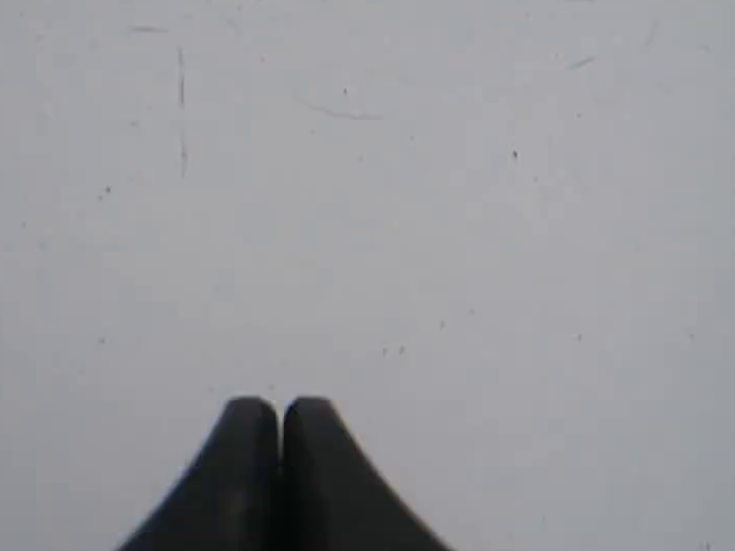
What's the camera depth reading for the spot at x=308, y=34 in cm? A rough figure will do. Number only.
25

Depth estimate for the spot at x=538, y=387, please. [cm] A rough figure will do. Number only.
30

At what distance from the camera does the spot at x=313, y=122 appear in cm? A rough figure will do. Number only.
26

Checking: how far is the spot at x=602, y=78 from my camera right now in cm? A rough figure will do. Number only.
27

